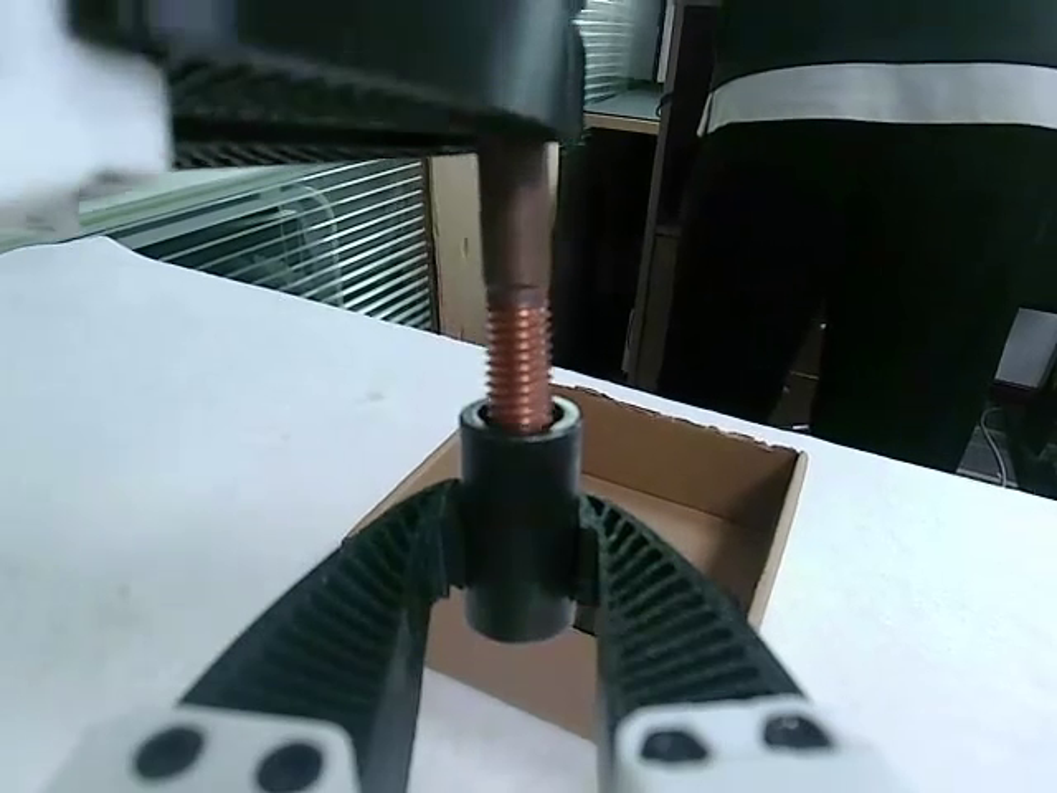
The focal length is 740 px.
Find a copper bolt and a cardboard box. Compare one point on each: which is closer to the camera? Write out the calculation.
Copper bolt: pixel (516, 185), depth ≈ 11.3 cm
Cardboard box: pixel (714, 491), depth ≈ 38.0 cm
Compare the depths: 11.3 < 38.0
Closer to the camera: copper bolt
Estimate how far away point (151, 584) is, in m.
0.327
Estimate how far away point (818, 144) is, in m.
0.675
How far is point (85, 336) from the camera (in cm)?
51.7
